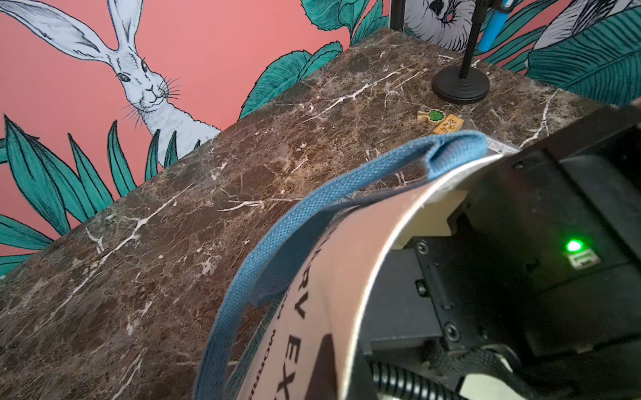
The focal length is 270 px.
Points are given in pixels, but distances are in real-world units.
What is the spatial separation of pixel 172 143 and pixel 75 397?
382mm

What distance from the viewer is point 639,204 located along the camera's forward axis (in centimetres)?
8.0

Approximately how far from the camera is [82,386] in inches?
14.34

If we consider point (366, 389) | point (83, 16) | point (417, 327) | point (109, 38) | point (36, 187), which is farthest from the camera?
point (36, 187)

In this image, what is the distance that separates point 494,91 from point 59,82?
2.499 feet

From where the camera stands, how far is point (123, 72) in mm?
446

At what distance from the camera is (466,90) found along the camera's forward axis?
54.9cm

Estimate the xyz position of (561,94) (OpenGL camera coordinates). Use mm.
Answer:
(507, 208, -526)

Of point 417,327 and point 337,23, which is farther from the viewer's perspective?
point 337,23

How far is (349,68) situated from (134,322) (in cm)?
63.5

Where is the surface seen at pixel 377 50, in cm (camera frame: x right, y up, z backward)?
(15.3, 37.3, -70.4)

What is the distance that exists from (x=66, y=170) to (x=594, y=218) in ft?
2.059

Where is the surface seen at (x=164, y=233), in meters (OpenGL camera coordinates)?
(-0.257, -0.052, -0.476)

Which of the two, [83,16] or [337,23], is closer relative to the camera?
[83,16]

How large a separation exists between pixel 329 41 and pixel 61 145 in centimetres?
56.6

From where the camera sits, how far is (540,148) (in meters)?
0.100

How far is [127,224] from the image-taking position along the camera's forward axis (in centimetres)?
49.9

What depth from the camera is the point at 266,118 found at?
60.6 centimetres

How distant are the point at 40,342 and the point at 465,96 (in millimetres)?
795

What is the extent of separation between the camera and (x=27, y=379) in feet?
1.248

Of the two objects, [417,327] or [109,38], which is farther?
[109,38]

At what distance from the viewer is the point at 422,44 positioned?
2.274 feet

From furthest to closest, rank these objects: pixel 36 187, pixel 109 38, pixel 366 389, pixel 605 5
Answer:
pixel 605 5 → pixel 36 187 → pixel 109 38 → pixel 366 389
